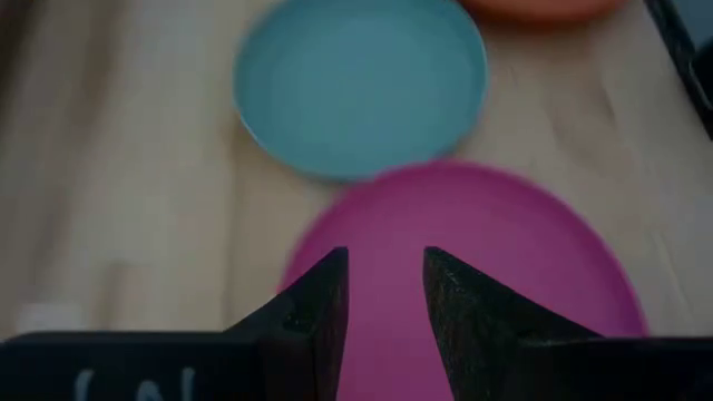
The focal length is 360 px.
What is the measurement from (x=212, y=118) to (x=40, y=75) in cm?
15.9

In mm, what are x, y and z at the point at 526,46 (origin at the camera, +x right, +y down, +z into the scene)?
(135, -128, 289)

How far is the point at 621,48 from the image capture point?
0.286 meters

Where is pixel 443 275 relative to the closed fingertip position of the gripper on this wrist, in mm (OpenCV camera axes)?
(10, -2, -23)

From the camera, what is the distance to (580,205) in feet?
0.783

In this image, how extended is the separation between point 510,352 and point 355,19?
0.304 metres

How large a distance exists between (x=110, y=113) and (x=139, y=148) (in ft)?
0.149

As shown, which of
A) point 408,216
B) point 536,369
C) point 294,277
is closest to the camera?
point 536,369

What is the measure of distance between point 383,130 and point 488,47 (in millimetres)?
117

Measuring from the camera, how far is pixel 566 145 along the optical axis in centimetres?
25.6

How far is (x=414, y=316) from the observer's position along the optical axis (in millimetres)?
214

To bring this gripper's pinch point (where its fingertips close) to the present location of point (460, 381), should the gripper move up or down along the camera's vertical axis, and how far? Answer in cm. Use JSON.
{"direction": "down", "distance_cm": 2.0}

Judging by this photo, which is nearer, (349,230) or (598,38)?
(349,230)

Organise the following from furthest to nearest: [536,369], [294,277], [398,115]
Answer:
[398,115], [294,277], [536,369]

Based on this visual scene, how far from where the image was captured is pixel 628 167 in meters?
0.248

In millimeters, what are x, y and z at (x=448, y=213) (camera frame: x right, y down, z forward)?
(58, 5, 236)

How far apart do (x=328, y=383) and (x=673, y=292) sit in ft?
0.798

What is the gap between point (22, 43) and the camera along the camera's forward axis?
30.9 cm

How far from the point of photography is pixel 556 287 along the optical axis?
0.215 m

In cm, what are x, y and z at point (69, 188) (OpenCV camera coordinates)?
(-20.6, -1.2, 25.4)

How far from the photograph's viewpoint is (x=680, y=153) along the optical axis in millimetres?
251

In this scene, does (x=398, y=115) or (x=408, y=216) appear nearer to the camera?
(x=408, y=216)

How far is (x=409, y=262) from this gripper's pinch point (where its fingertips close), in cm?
12.0

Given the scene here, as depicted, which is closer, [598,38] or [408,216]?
[408,216]

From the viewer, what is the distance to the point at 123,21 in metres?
0.316

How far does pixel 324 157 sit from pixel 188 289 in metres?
0.123

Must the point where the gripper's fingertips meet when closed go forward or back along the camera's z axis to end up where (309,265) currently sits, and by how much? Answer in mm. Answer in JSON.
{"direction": "forward", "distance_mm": 105}
